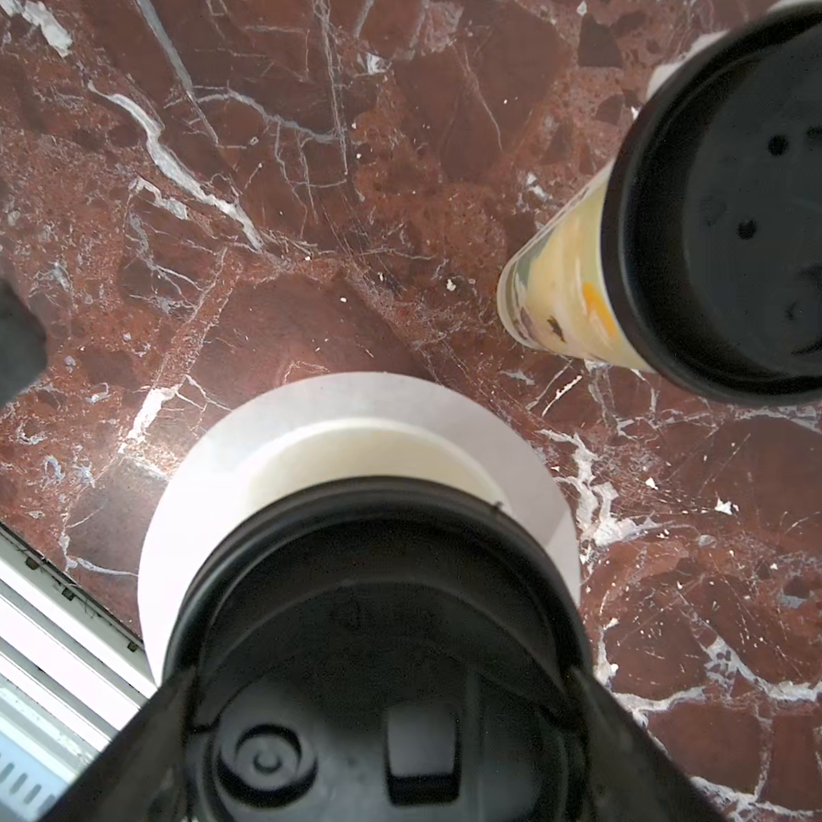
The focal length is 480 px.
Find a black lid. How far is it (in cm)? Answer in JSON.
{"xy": [381, 638], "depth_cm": 8.3}
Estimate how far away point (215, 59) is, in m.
0.274
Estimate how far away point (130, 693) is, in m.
0.318
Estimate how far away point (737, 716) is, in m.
0.325
